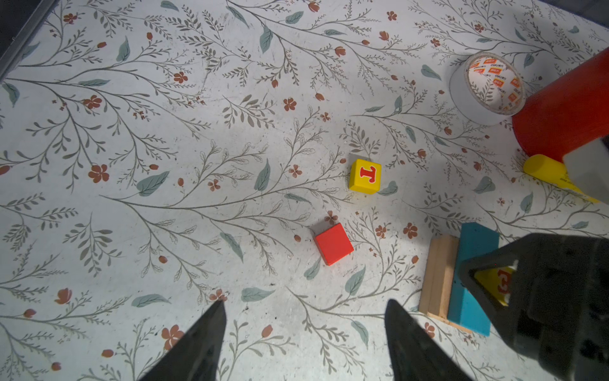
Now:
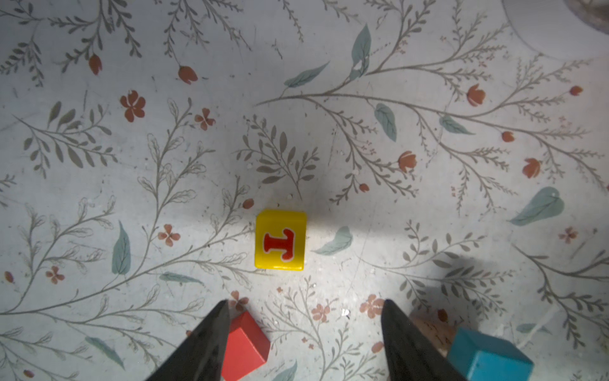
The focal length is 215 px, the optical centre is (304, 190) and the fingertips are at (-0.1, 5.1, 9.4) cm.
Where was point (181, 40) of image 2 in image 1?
[319, 83]
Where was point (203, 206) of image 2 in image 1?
[318, 158]
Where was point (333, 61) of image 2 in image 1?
[386, 105]
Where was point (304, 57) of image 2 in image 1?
[374, 101]
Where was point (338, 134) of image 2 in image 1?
[389, 135]
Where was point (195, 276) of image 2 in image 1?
[307, 198]
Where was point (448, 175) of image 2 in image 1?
[441, 163]
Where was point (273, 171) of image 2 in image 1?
[357, 147]
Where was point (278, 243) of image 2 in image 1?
[367, 173]
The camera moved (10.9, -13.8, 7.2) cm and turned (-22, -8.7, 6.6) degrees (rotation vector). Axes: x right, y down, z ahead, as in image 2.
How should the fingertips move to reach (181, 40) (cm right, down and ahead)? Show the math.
Same point in image 1: (319, 83)
Lens distortion: small
With the camera's turn undone = (319, 83) rotated by (22, 8.7, -6.6) degrees = (341, -61)
Disparity in x = 341 − 181 = 160 px
Pixels from centre = 341 − 304 = 37 px
Depth = (focal length × move right − pixels from centre × move ahead) ÷ disparity = (215 × 10.9 − 37 × 7.2) ÷ 160 = (2343.5 − 266.4) ÷ 160 = 2077.1 ÷ 160 = 13.0 cm
Right of the camera ≈ -7.5 cm
Down from the camera ≈ -8.6 cm
Offset = (right, down, depth) − fingertips = (-7.5, -8.6, 13.0) − (-0.1, 5.1, 9.4) = (-7.4, -13.7, 3.6) cm
Between the fingers? no
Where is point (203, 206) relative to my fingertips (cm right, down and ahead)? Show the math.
Same point in image 1: (318, 158)
Lens distortion: small
With the camera's turn undone = (318, 158) rotated by (22, 8.7, -6.6) degrees = (347, 58)
Disparity in y = 58 − 206 = -148 px
Pixels from centre = 58 − 190 = -132 px
Depth = (focal length × move down − pixels from centre × move ahead) ÷ disparity = (215 × (-13.8) − (-132) × 7.2) ÷ (-148) = (-2967 − (-950.4)) ÷ (-148) = -2016.6 ÷ (-148) = 13.6 cm
Right of the camera ≈ -6.5 cm
Down from the camera ≈ 0.9 cm
Offset = (right, down, depth) − fingertips = (-6.5, 0.9, 13.6) − (-0.1, 5.1, 9.4) = (-6.4, -4.2, 4.2) cm
Between the fingers? no
